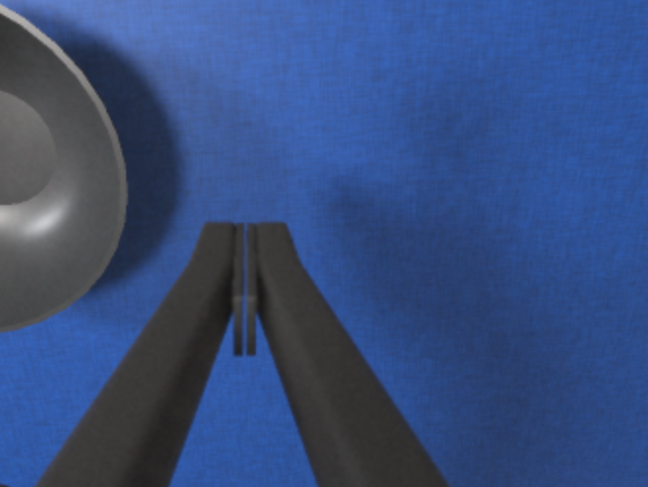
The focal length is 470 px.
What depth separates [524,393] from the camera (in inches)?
15.30

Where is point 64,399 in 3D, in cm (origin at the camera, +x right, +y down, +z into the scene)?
(-18.1, 10.8, 30.9)

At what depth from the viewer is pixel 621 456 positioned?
44.1 cm

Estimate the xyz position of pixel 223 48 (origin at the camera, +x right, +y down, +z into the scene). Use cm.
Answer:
(-5.3, -10.3, 23.5)

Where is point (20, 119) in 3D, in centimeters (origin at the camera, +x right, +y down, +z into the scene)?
(-16.1, -6.6, 22.4)

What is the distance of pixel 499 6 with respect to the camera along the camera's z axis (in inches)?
10.15

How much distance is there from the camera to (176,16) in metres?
0.223

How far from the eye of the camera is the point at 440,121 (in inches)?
10.99

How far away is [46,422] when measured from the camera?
0.315 metres

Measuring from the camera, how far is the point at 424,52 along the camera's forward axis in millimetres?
260

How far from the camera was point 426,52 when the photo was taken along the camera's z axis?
0.852ft

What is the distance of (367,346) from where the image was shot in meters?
0.340
